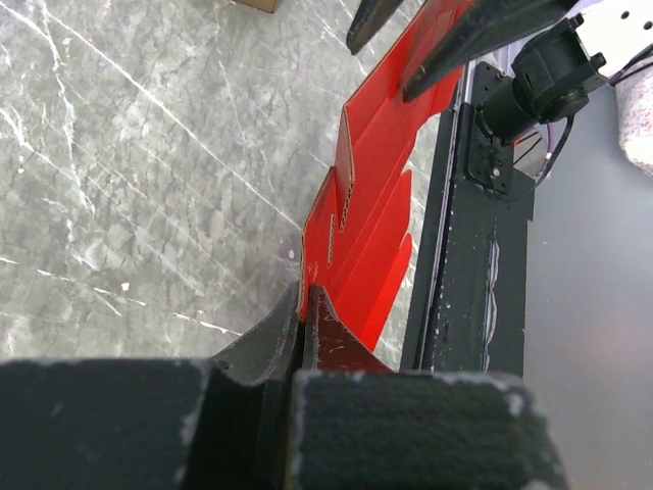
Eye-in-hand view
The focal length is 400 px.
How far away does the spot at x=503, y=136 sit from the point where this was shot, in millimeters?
510 mm or so.

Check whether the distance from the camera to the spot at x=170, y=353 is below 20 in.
Yes

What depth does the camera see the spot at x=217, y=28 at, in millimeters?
419 mm.

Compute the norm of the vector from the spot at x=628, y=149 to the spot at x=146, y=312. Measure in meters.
roughly 0.720 m

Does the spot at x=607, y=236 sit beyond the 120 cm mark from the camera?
No

